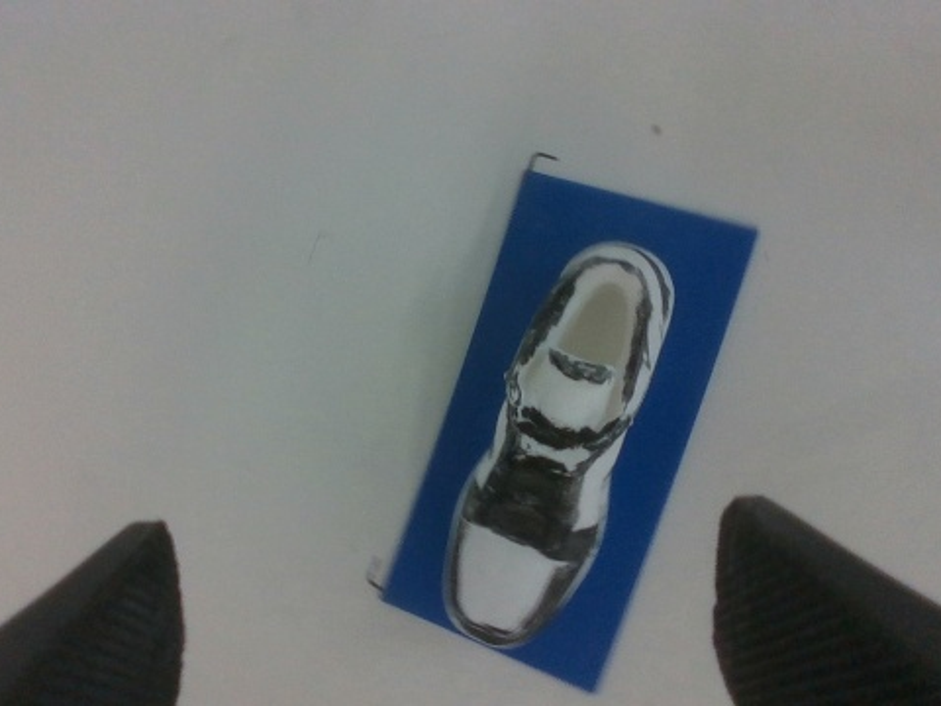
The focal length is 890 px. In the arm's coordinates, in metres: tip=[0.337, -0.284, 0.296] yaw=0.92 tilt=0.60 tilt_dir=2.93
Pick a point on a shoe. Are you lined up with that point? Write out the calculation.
Shoe: pixel (561, 452)
Where the gripper would land, going straight down: (625, 513)
Gap right in the picture ≈ -0.015 m
Gap up in the picture ≈ 0.023 m
Picture right, in the arm's axes = (cos(yaw), sin(yaw)) = (cos(0.92), sin(0.92)) = (0.606, 0.796)
Picture up, in the arm's axes = (-sin(yaw), cos(yaw)) = (-0.796, 0.606)
Move = gap right * picture right + gap up * picture up = -0.015 * (0.606, 0.796) + 0.023 * (-0.796, 0.606) = (-0.027, 0.002) m
Goal = tip + move = (0.337, -0.284) + (-0.027, 0.002) = (0.310, -0.282) m
Distance to move = sqrt((-0.027)^2 + 0.002^2) = 0.027 m
Lined up (within 0.02 m)? 0.027 >= 0.02, so no
